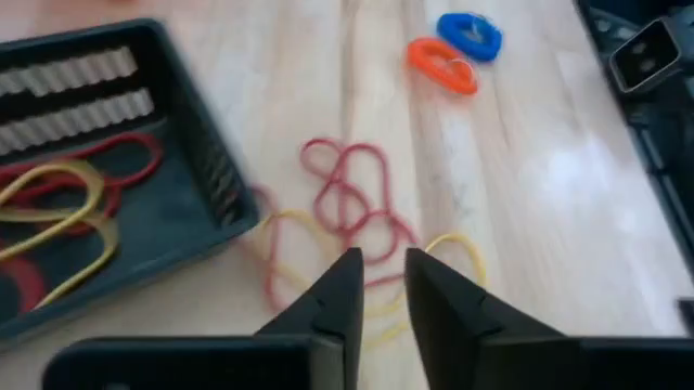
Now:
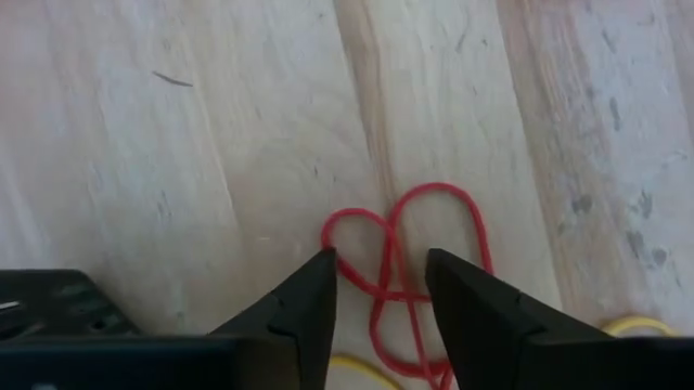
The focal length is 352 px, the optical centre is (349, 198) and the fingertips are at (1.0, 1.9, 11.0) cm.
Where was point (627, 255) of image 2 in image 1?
[452, 207]
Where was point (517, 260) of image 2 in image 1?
[401, 193]
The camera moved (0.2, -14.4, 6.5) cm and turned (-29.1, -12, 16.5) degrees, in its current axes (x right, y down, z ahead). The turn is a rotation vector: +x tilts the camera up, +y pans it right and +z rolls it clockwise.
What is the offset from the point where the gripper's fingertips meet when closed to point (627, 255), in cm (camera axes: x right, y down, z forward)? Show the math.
Same point in image 1: (452, 207)
Lens distortion: small
With the camera's turn undone = (452, 207) rotated by (29.1, 12, -16.5) degrees = (532, -47)
Shift in y = -47 - 255 = -302 px
Pixels from centre = -47 - 198 = -245 px
Depth = (focal length * move down - pixels from centre * move ahead) / shift = (352 * (-14.4) - (-245) * 6.5) / (-302) = (-5068.8 - (-1592.5)) / (-302) = -3476.3 / (-302) = 11.5 cm
Right of the camera = (x - centre x) * depth / focal length = (627 - 349) * 11.5 / 352 = 9.1 cm
Down from the camera = (y - centre y) * depth / focal length = (255 - 198) * 11.5 / 352 = 1.9 cm
From the fingertips = (right, down, depth) - fingertips = (9.1, 1.9, 11.5) - (1.0, 1.9, 11.0) = (8.1, 0.0, 0.5) cm
Would closing now pinch that exact spot? no
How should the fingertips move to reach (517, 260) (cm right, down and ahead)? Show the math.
Same point in image 1: (401, 193)
Lens distortion: small
With the camera's turn undone = (401, 193) rotated by (29.1, 12, -16.5) degrees = (462, -41)
Shift in y = -41 - 260 = -301 px
Pixels from centre = -41 - 198 = -239 px
Depth = (focal length * move down - pixels from centre * move ahead) / shift = (352 * (-14.4) - (-239) * 6.5) / (-301) = (-5068.8 - (-1553.5)) / (-301) = -3515.3 / (-301) = 11.7 cm
Right of the camera = (x - centre x) * depth / focal length = (517 - 349) * 11.7 / 352 = 5.6 cm
Down from the camera = (y - centre y) * depth / focal length = (260 - 198) * 11.7 / 352 = 2.1 cm
From the fingertips = (right, down, depth) - fingertips = (5.6, 2.1, 11.7) - (1.0, 1.9, 11.0) = (4.6, 0.2, 0.7) cm
Would closing now pinch that exact spot? maybe
